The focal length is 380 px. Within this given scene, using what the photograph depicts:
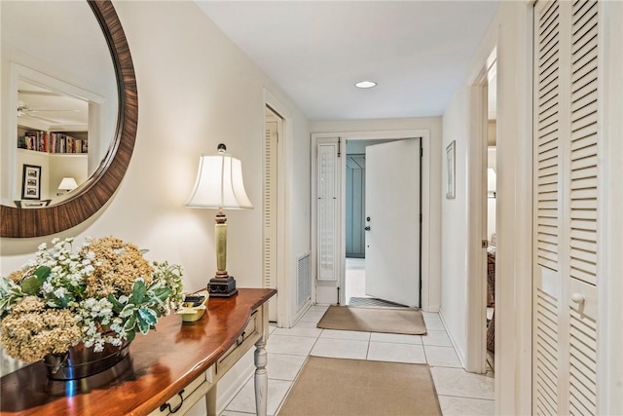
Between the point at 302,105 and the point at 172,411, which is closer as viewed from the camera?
the point at 172,411

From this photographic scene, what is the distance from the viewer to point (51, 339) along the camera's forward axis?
0.80 m

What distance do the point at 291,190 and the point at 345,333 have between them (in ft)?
4.94

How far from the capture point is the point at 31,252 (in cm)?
113

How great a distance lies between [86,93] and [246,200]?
866 mm

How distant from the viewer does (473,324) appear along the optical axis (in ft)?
9.12

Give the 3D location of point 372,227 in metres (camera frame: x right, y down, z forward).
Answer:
(0.80, 0.26, 5.08)

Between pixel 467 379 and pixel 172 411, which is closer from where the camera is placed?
pixel 172 411

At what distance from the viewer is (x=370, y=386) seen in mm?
2600

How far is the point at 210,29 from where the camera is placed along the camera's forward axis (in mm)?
2211

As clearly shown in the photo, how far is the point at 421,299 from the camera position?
4.62 metres

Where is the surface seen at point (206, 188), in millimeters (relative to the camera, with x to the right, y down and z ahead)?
(-493, -92, 1811)

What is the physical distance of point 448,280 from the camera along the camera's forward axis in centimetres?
382

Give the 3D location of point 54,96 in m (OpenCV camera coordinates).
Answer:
(-0.81, -0.35, 1.21)

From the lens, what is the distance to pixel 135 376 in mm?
970

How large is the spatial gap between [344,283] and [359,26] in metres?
3.25

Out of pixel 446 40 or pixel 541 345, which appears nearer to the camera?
pixel 541 345

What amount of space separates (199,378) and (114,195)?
751 mm

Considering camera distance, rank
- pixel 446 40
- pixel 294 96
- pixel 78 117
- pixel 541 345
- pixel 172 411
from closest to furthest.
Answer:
pixel 172 411 < pixel 78 117 < pixel 541 345 < pixel 446 40 < pixel 294 96

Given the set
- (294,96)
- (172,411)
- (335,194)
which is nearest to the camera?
(172,411)

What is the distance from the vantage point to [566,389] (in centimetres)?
128

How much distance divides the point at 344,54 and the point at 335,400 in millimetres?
2291

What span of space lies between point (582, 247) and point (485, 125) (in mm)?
1774
